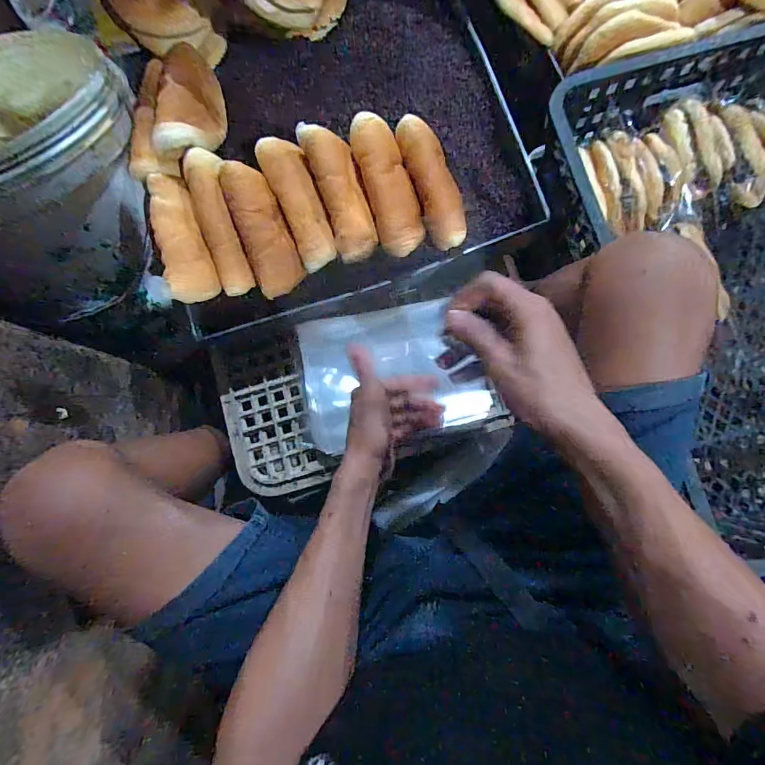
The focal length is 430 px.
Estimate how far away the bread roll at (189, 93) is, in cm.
49.4
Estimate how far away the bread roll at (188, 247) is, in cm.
48.7
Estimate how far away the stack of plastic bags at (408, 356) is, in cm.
53.0
